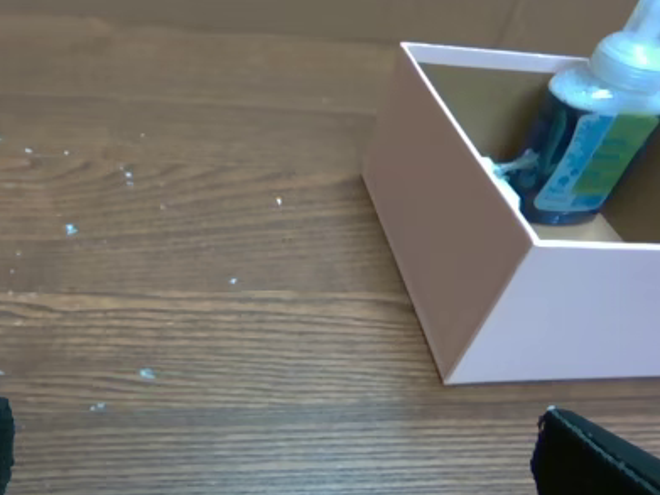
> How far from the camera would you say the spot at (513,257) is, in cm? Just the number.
23.7
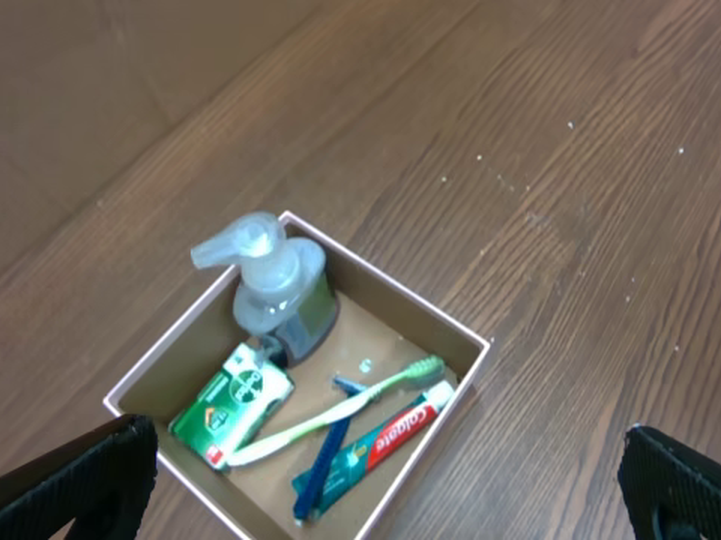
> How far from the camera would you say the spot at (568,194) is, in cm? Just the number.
49.0
